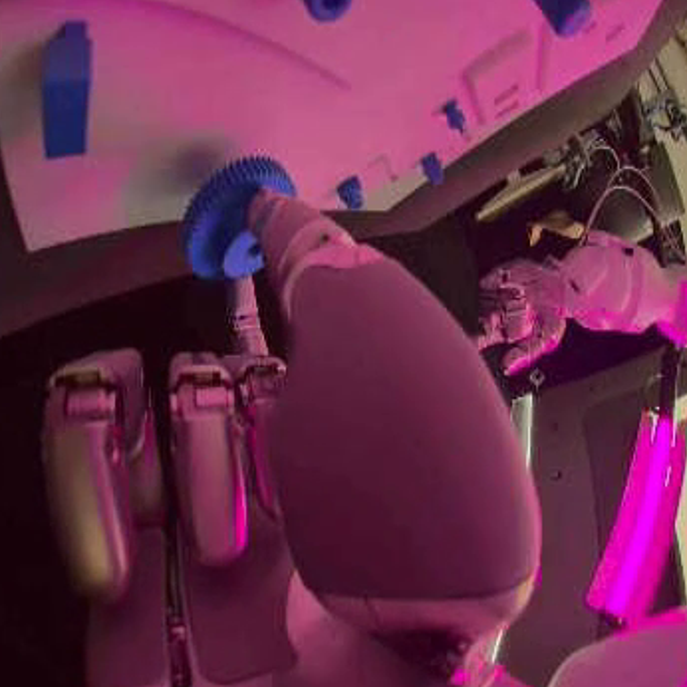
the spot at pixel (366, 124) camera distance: 155 mm.
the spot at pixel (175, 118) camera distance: 78 mm.
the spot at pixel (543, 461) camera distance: 1749 mm.
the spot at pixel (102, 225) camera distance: 102 mm.
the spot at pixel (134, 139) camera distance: 73 mm.
